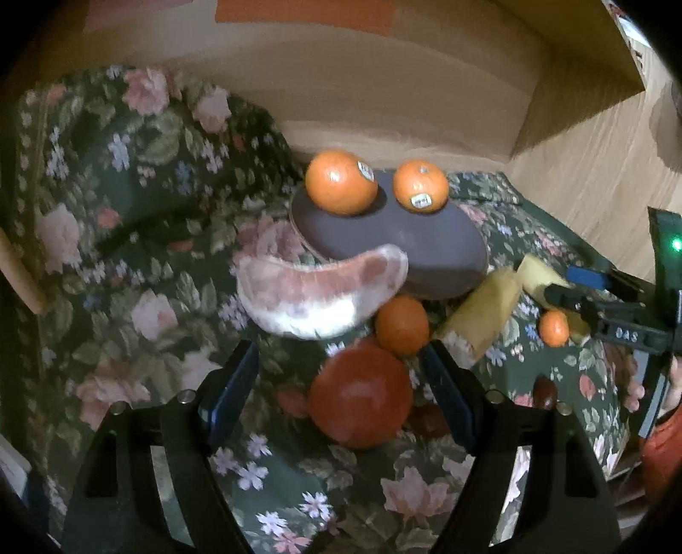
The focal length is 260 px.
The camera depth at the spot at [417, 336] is 0.146 m.
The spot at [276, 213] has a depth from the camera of 0.231 m.
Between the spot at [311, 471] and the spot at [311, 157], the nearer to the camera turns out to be the spot at [311, 471].
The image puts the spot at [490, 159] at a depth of 0.404 m.
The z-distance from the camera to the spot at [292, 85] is 0.246 m.
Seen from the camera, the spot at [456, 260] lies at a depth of 0.228 m.
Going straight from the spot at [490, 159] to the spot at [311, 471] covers 0.530 m.
